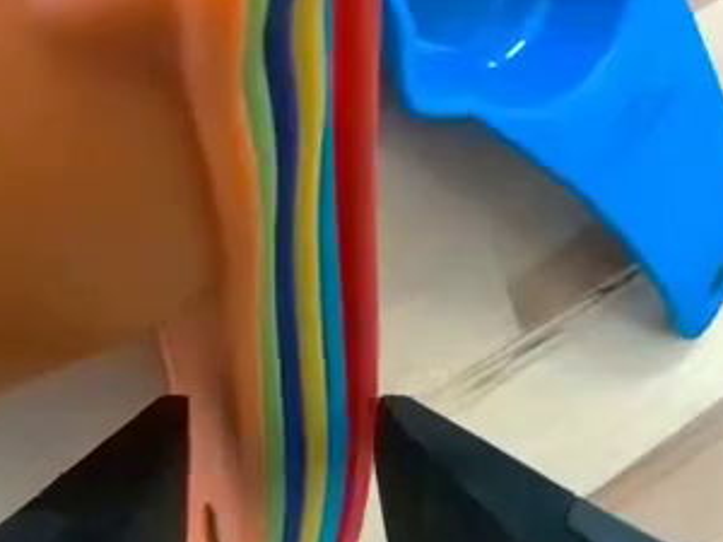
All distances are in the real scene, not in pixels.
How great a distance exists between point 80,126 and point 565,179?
102mm

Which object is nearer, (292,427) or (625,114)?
(292,427)

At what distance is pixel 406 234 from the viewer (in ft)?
0.50

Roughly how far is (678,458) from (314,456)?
128 mm

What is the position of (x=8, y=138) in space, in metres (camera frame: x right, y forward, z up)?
(-0.027, 0.057, 0.010)

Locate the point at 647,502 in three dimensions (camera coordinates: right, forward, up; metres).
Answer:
(0.066, 0.197, -0.055)

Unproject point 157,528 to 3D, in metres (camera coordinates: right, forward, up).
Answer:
(-0.020, 0.075, -0.026)

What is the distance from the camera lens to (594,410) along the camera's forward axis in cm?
18.4

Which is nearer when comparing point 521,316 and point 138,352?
point 138,352

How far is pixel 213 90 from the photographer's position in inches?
2.60

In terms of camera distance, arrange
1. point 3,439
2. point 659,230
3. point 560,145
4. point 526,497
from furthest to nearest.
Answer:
point 659,230 > point 560,145 > point 3,439 > point 526,497

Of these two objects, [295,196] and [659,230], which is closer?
[295,196]

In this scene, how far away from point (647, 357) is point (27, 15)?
16.6 centimetres

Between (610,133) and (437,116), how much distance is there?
0.120ft

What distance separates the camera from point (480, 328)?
0.542ft

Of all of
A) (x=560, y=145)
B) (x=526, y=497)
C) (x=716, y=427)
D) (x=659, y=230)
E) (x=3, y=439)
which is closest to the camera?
(x=526, y=497)

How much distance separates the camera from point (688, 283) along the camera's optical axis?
0.577 ft

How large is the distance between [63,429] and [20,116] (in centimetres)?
8.1

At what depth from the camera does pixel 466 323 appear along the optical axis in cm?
16.3

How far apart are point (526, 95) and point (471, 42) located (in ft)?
0.05

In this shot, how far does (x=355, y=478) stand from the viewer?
4.37 inches

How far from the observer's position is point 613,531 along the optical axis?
72 mm

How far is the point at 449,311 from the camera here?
0.528 feet
